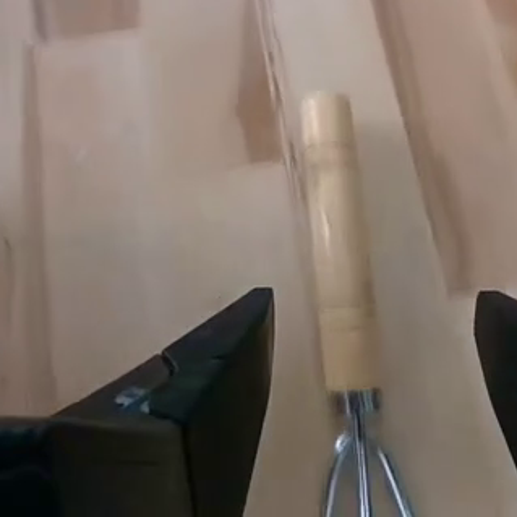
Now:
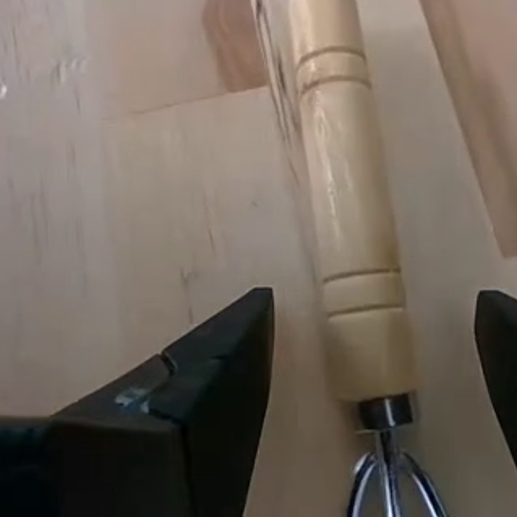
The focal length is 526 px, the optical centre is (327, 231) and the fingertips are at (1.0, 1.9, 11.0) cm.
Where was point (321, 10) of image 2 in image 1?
[325, 114]
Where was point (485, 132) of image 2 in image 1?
[440, 202]
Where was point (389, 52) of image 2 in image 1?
[373, 140]
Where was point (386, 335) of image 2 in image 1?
[363, 343]
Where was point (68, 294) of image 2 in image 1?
[129, 310]
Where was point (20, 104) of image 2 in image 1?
[95, 164]
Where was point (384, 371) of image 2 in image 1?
[361, 372]
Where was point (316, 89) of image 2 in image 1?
[319, 170]
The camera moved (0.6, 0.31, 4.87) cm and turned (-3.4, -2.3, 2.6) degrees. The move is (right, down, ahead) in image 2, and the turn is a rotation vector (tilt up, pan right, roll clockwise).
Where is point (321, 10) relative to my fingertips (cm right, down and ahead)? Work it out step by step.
Same point in image 1: (325, 114)
Lens distortion: small
Corrected for the turn = (325, 114) rotated by (3.4, 2.3, -2.6) degrees = (340, 80)
Parallax in y = 80 - 10 = 70 px
Pixels from centre = 80 - 231 = -151 px
Depth = (focal length * move down - pixels from centre * move ahead) / parallax = (526 * 0.31 - (-151) * 4.87) / 70 = (163.06 - (-735.37)) / 70 = 898.43 / 70 = 12.8 cm
Right of the camera = (x - centre x) * depth / focal length = (321 - 327) * 12.8 / 526 = -0.1 cm
Down from the camera = (y - centre y) * depth / focal length = (10 - 231) * 12.8 / 526 = -5.4 cm
Offset = (right, down, depth) - fingertips = (-0.1, -5.4, 12.8) - (1.0, 1.9, 11.0) = (-1.1, -7.3, 1.8) cm
Between the fingers? no
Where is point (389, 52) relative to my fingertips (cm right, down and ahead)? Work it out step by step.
Same point in image 1: (373, 140)
Lens distortion: small
Corrected for the turn = (373, 140) rotated by (3.4, 2.3, -2.6) degrees = (390, 105)
Parallax in y = 105 - 52 = 53 px
Pixels from centre = 105 - 231 = -126 px
Depth = (focal length * move down - pixels from centre * move ahead) / parallax = (526 * 0.31 - (-126) * 4.87) / 53 = (163.06 - (-613.62)) / 53 = 776.68 / 53 = 14.7 cm
Right of the camera = (x - centre x) * depth / focal length = (389 - 327) * 14.7 / 526 = 1.7 cm
Down from the camera = (y - centre y) * depth / focal length = (52 - 231) * 14.7 / 526 = -5.0 cm
Offset = (right, down, depth) - fingertips = (1.7, -5.0, 14.7) - (1.0, 1.9, 11.0) = (0.7, -6.9, 3.7) cm
Between the fingers? no
